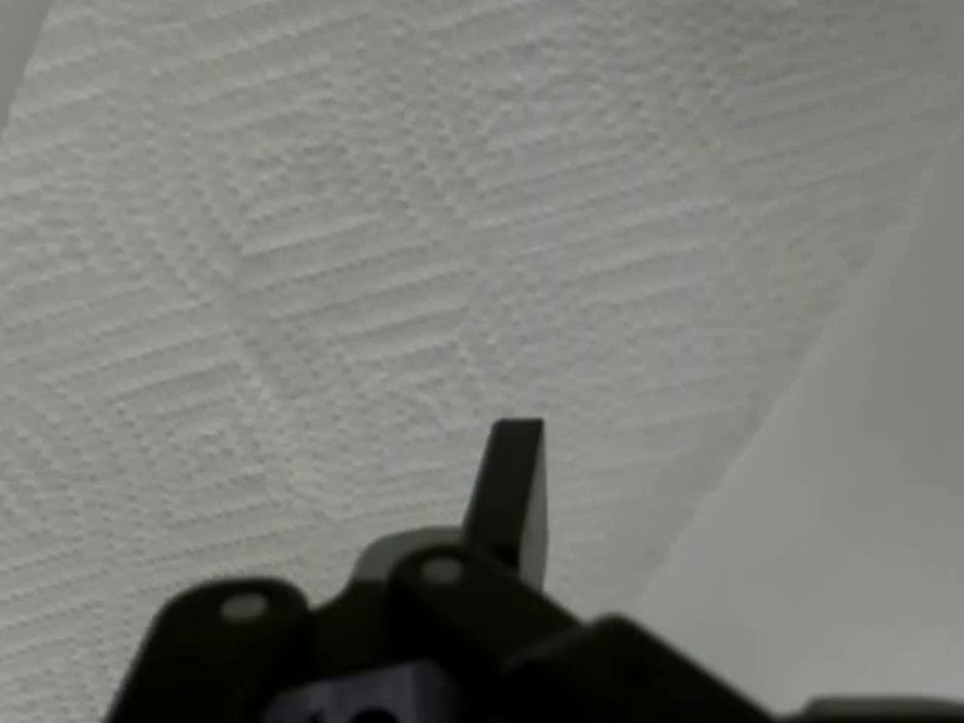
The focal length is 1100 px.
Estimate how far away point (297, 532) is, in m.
0.235
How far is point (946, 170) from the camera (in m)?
0.198
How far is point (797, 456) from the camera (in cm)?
21.7
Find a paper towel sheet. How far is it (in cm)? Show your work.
Location: (516, 60)
Edge pixels: (21, 88), (781, 386)
Size in pixels = √((781 - 21)² + (386 - 88)²) = 816 px
Actual size ≈ 15.8 cm
Distance = focal length × actual size / size in pixels = 1100 × 15.8 / 816 = 21.3 cm
